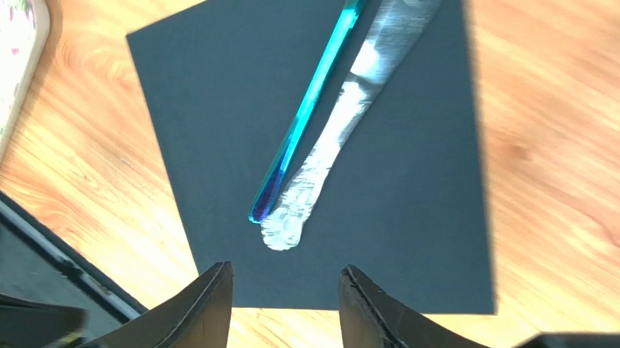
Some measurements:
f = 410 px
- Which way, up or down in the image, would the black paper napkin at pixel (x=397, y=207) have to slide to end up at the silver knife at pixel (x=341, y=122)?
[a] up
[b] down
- [a]
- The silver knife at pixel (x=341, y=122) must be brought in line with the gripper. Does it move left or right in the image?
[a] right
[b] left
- [b]
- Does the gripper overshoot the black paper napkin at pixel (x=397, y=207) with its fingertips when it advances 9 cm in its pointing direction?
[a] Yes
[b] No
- [a]
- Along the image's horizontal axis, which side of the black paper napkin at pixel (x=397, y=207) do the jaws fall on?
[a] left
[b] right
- [a]
